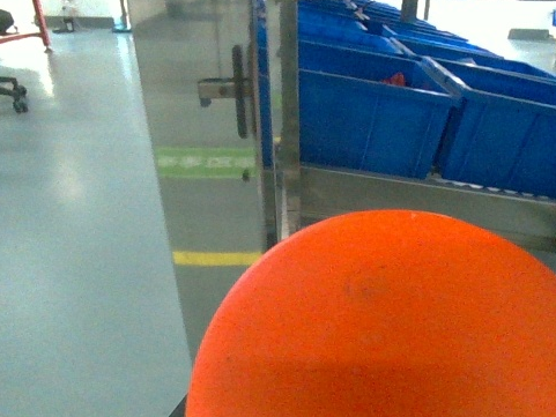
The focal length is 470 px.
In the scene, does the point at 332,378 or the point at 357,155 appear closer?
the point at 332,378

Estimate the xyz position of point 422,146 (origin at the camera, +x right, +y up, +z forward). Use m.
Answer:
(0.260, 0.113, 0.829)

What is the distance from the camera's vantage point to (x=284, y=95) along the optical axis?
2.298 feet

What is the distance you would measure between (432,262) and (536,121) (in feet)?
2.83

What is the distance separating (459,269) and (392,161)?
800mm

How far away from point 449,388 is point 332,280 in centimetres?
2.4

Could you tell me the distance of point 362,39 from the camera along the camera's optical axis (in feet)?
4.78

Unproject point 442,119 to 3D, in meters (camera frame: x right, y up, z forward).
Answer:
(0.286, 0.156, 0.801)

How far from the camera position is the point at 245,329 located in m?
0.07

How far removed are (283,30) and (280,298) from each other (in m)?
0.65

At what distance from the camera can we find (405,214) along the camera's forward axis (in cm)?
8.4

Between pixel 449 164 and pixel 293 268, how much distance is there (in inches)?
32.98

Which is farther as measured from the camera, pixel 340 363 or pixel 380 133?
pixel 380 133

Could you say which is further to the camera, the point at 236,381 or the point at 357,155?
the point at 357,155

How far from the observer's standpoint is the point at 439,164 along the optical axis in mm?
877

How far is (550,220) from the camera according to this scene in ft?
2.75

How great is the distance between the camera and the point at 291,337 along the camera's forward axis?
70mm

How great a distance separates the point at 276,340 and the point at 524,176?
3.013ft

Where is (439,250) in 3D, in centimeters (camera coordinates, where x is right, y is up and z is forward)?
(2.7, -0.7, 7.7)

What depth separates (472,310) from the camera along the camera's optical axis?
6.9 cm

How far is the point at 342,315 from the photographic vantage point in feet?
0.23
